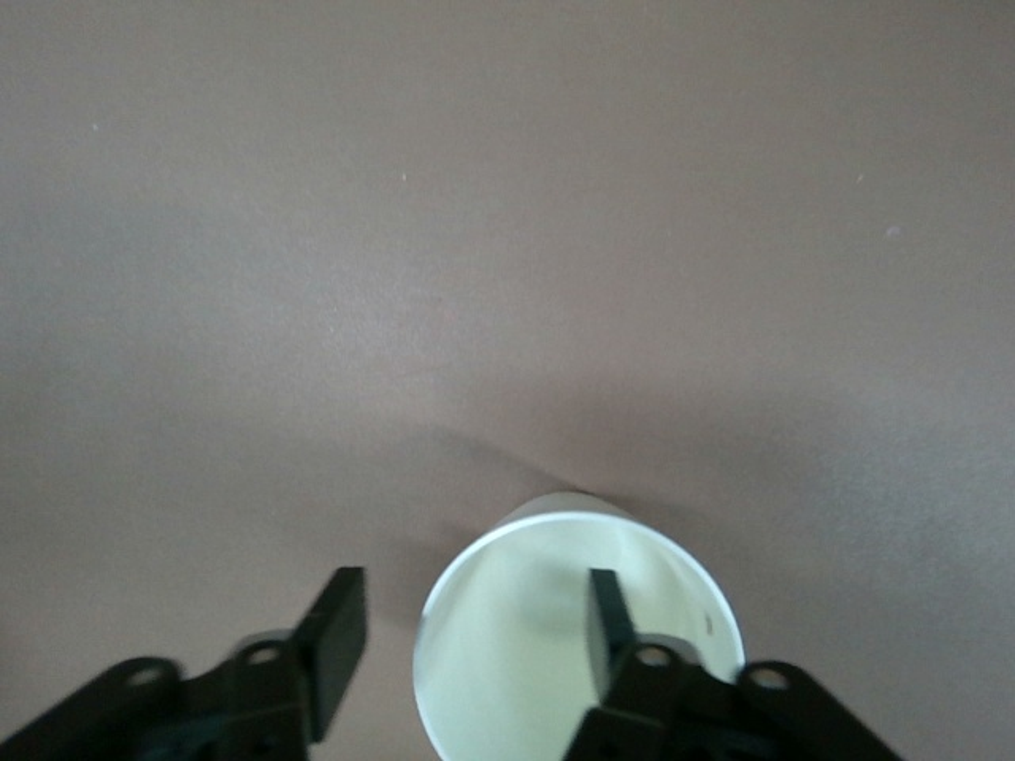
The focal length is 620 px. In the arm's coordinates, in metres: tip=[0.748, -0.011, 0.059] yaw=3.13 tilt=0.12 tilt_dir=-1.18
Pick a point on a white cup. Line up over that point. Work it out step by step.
White cup: pixel (501, 673)
Going straight down, the gripper lands at: (490, 569)
Offset right in the picture ~ 0.004 m
Offset up in the picture ~ -0.025 m
Picture right, in the arm's axes = (cos(yaw), sin(yaw)) = (cos(3.13), sin(3.13)) = (-1.000, 0.012)
Picture up, in the arm's axes = (-sin(yaw), cos(yaw)) = (-0.012, -1.000)
Move = offset right * picture right + offset up * picture up = 0.004 * (-1.000, 0.012) + (-0.025) * (-0.012, -1.000) = (-0.004, 0.025) m
New position = tip + move = (0.748, -0.011) + (-0.004, 0.025) = (0.744, 0.014) m
Distance to move = sqrt((-0.004)**2 + 0.025**2) = 0.025 m
Lined up before moving (within 0.02 m)? 0.025 >= 0.02, so no
